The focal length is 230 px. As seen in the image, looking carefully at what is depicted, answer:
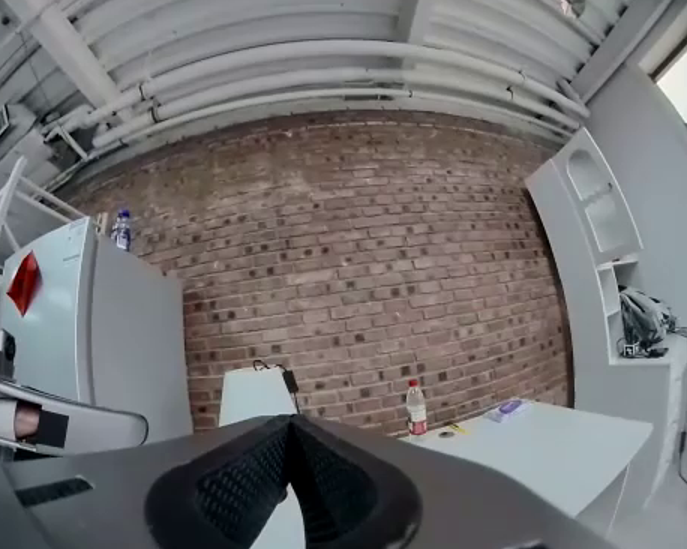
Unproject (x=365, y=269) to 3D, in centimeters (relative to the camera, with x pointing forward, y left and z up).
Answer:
(104.3, -9.9, 2.4)

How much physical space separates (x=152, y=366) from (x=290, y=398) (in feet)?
1.595

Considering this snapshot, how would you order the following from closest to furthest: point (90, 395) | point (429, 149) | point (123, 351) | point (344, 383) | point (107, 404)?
1. point (90, 395)
2. point (107, 404)
3. point (123, 351)
4. point (344, 383)
5. point (429, 149)

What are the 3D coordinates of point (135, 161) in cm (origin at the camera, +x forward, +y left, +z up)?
(106.5, 132.5, 82.3)

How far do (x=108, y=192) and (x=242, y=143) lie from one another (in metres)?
0.960

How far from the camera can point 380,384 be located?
90.9 cm

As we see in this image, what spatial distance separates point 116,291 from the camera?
42.9 centimetres

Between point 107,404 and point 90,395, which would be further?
point 107,404

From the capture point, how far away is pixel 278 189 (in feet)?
3.631

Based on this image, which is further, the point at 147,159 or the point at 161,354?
the point at 147,159

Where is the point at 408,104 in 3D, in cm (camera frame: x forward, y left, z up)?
(142.1, -48.8, 116.4)

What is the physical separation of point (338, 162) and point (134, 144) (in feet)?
4.576

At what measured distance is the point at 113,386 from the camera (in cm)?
34.1

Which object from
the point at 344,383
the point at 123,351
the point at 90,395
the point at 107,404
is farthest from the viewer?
the point at 344,383

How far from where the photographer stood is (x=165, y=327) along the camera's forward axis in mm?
658

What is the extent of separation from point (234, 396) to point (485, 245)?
52.70 inches

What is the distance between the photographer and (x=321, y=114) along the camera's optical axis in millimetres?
1324

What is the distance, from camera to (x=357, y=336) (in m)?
0.952

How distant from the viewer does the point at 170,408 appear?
56.4 centimetres

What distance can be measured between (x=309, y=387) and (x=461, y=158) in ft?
5.173

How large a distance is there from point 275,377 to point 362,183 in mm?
1033

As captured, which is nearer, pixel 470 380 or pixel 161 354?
pixel 161 354

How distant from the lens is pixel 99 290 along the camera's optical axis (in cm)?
36.5
